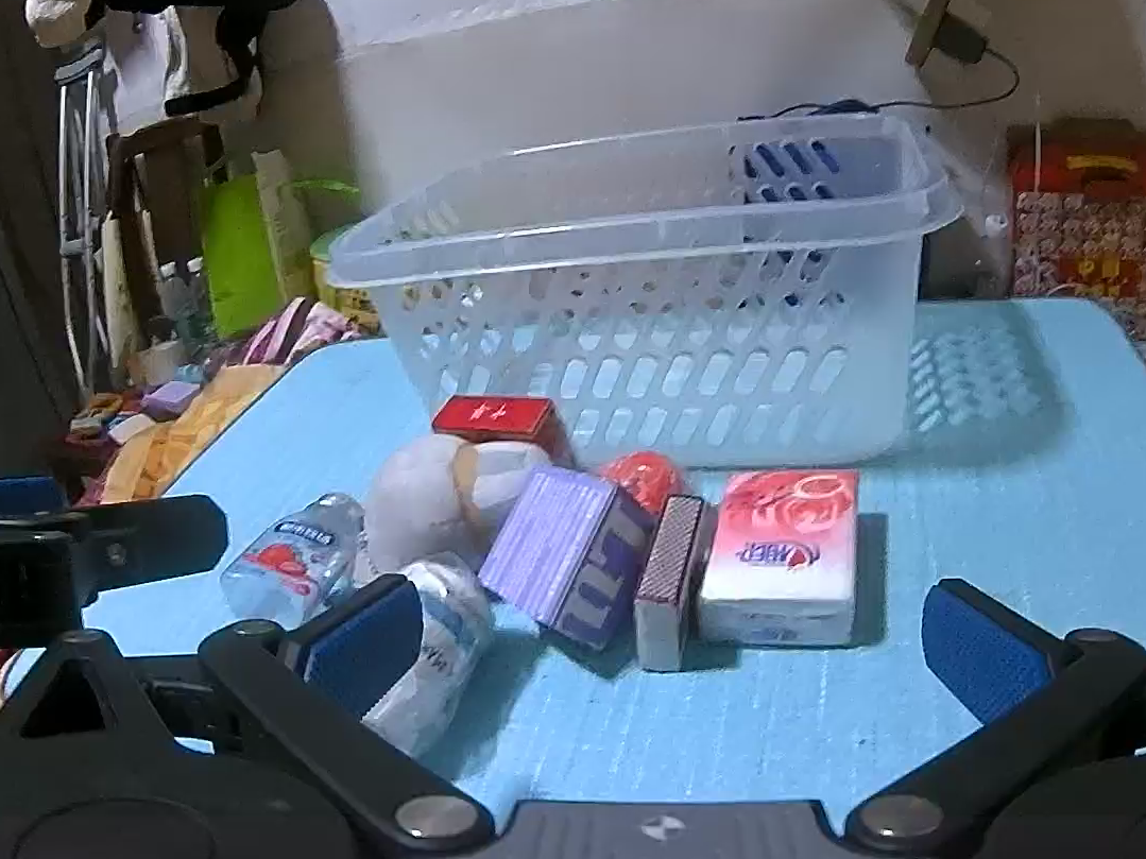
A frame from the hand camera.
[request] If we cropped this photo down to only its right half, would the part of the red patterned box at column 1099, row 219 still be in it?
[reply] Yes.
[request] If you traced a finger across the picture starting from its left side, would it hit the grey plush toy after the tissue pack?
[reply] No.
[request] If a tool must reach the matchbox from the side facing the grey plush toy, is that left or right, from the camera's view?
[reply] Left.
